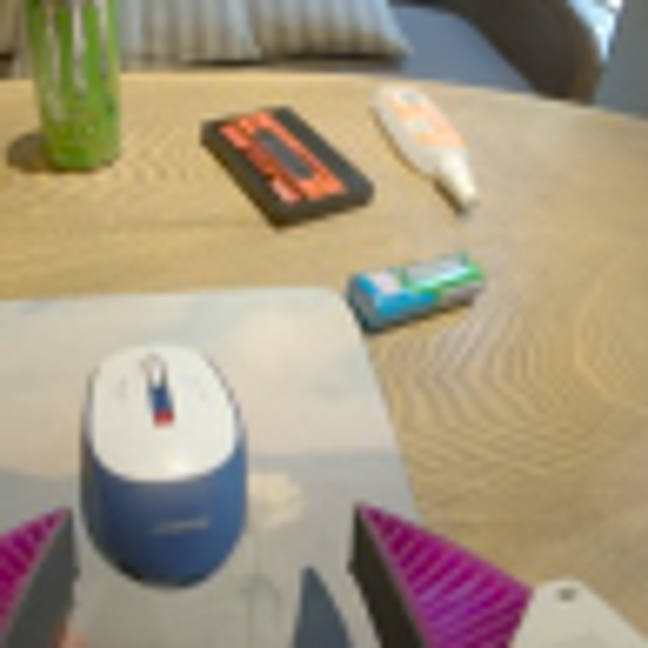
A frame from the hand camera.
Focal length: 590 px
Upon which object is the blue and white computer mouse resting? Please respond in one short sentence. The computer mouse is resting on a pale mouse mat.
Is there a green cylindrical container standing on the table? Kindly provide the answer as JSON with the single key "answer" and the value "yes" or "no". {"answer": "yes"}
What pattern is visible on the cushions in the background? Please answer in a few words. Light and dark stripes
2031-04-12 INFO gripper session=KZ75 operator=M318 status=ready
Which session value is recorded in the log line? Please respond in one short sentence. The recorded session value is KZ75.
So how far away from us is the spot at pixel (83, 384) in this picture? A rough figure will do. 0.27 m.
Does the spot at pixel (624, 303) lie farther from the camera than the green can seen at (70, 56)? Yes.
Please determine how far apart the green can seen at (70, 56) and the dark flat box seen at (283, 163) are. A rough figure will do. 0.16 m.
